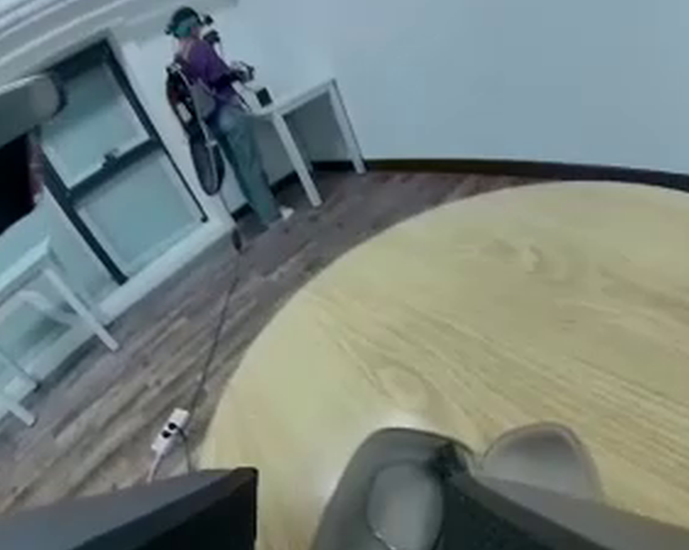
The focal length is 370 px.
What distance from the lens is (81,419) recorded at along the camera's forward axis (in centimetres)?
165.1

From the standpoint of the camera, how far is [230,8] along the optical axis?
2.537 m

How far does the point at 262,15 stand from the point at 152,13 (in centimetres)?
82.3

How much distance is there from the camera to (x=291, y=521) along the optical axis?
0.230m

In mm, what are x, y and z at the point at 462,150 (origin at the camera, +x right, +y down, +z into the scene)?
(699, -747, 2067)

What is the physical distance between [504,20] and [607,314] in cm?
175.7

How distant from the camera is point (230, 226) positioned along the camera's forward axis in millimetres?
2923

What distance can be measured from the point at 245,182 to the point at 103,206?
123.0 centimetres

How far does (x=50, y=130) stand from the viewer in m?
2.239

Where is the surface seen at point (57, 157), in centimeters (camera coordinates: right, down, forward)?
(-216.1, -90.6, 231.7)

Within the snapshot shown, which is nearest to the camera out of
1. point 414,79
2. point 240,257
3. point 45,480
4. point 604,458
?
point 604,458

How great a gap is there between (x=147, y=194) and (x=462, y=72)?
2.523m

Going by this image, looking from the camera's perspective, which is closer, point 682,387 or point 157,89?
point 682,387

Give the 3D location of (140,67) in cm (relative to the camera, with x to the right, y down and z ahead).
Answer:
(-150.3, -154.4, 233.2)

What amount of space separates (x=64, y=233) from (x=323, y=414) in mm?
3061

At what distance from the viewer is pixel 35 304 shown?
2252 millimetres

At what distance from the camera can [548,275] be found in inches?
12.50

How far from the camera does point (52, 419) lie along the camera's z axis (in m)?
1.749

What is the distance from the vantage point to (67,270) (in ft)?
8.206

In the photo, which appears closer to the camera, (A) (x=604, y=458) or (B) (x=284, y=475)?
(A) (x=604, y=458)

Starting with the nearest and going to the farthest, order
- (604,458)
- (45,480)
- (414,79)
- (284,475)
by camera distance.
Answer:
1. (604,458)
2. (284,475)
3. (45,480)
4. (414,79)

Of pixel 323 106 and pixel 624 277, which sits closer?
pixel 624 277

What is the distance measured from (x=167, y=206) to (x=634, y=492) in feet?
10.937
